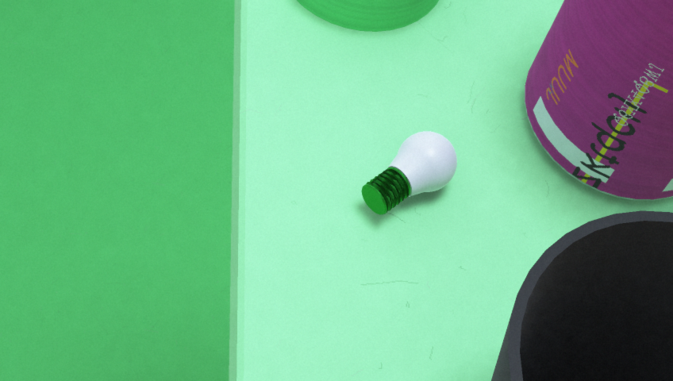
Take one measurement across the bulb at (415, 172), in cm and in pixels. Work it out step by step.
Real size ≈ 3.4 cm
Edge pixels: (376, 212), (448, 140)
Size in the image = √((448 - 376)² + (212 - 140)²) = 102 px
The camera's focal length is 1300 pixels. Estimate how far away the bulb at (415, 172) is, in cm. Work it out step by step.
Depth = focal length × real size / size in the image = 1300 × 3.4 / 102 = 43.3 cm
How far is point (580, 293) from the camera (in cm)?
36.2
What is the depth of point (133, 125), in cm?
142.4
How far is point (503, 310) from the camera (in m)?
0.425
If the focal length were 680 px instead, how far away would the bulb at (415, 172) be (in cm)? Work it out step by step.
Depth = focal length × real size / size in the image = 680 × 3.4 / 102 = 22.7 cm
